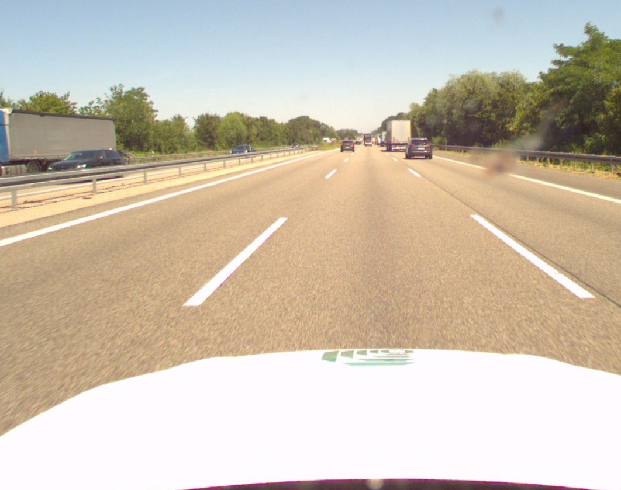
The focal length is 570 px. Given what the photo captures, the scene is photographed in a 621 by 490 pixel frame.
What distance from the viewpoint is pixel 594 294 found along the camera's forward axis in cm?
540

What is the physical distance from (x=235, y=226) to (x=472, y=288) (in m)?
5.44

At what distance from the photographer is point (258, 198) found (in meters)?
15.3

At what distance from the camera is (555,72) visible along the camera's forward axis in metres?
34.6

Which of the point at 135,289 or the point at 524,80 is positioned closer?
the point at 135,289

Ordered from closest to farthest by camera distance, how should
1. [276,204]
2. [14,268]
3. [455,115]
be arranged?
[14,268] → [276,204] → [455,115]

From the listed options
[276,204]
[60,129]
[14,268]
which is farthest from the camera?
[60,129]

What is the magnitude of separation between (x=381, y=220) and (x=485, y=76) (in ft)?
206

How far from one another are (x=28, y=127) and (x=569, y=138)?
3354 cm

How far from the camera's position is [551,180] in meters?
19.1

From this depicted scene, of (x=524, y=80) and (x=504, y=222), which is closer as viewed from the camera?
(x=504, y=222)

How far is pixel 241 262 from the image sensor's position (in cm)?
737

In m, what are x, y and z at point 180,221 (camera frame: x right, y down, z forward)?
(-2.44, -0.51, 11.29)

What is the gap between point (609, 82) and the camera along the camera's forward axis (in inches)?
1126

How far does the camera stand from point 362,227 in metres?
9.91

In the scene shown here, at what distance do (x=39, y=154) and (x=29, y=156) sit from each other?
1.10 meters

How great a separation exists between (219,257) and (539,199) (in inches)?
354

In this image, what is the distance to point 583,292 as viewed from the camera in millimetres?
5486

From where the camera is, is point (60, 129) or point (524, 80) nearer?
point (60, 129)

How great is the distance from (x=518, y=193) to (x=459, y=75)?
59.0 m

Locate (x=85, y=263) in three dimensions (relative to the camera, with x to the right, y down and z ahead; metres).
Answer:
(-2.82, 0.17, 7.69)

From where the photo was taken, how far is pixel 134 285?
6.25m

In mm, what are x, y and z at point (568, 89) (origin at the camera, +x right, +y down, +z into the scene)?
(16396, -9598, 33416)
